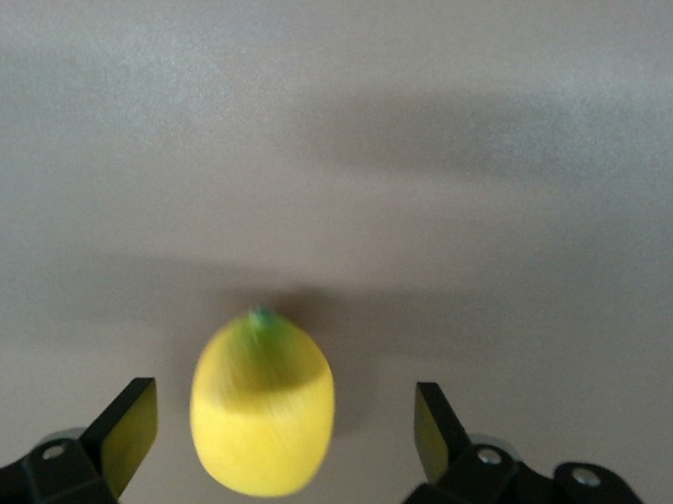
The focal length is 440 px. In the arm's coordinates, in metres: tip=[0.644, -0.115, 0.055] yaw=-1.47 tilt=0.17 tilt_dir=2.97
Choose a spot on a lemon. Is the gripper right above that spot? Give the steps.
Lemon: at (261, 396)
Spot straight below the gripper: (287, 403)
Error right in the picture ≈ -0.008 m
Error up in the picture ≈ 0.006 m
Picture right, in the arm's axes = (cos(yaw), sin(yaw)) = (cos(-1.47), sin(-1.47)) = (0.101, -0.995)
Picture up, in the arm's axes = (-sin(yaw), cos(yaw)) = (0.995, 0.101)
Move = error right × picture right + error up × picture up = -0.008 × (0.101, -0.995) + 0.006 × (0.995, 0.101) = (0.005, 0.009) m
Goal = tip + move = (0.644, -0.115) + (0.005, 0.009) = (0.649, -0.106) m
Length of the move = √(0.005² + 0.009²) = 0.010 m
Lined up (within 0.02 m)? 0.010 < 0.02, so yes
